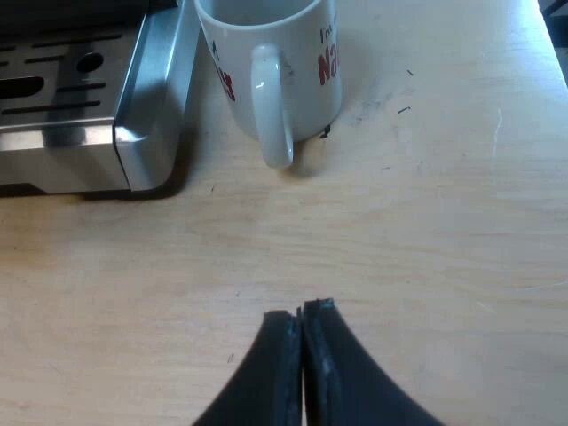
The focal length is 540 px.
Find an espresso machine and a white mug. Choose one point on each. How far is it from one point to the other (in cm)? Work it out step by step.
Espresso machine: pixel (95, 73), depth ≈ 35.5 cm
White mug: pixel (272, 48), depth ≈ 30.6 cm
Offset across the image ≈ 11.7 cm
Depth offset = 35.5 - 30.6 = 4.9 cm
Total distance = √(offset across the image² + depth offset²) = √(11.7² + 4.9²) = 12.7 cm
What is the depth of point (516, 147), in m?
0.347
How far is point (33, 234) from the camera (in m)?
0.362
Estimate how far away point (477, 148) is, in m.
0.351
